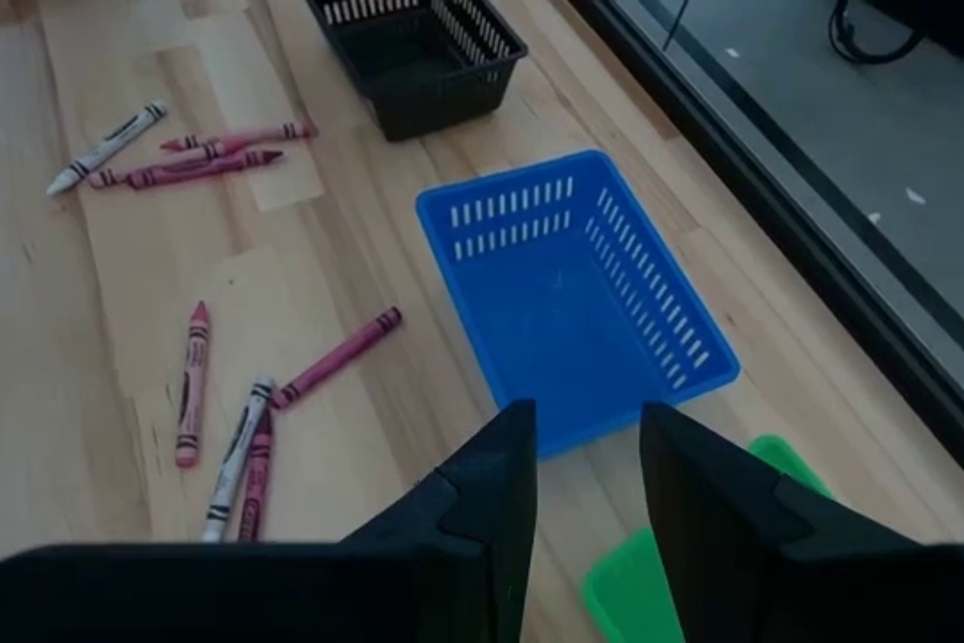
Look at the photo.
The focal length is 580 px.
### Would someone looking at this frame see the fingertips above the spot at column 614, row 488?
Yes.

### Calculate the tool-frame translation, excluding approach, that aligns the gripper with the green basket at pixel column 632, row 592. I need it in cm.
Move the gripper 2.7 centimetres right and 12.8 centimetres down.

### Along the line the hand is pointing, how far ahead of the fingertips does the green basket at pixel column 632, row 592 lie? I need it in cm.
That'd be 8.7 centimetres.

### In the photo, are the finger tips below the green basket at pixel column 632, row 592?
No.

